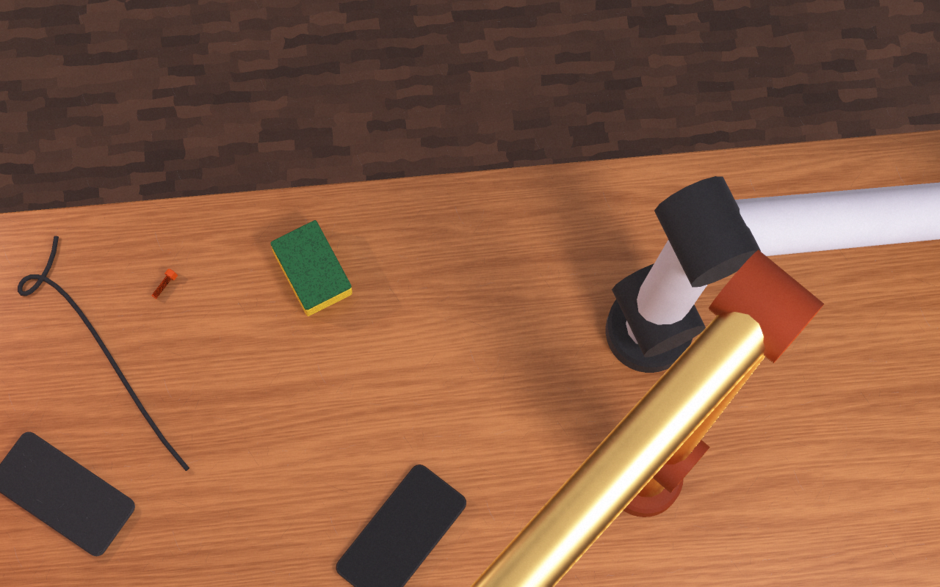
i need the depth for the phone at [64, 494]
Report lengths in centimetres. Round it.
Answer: 209
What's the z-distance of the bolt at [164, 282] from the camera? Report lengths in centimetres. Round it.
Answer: 216
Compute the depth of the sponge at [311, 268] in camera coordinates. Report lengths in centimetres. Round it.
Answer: 214
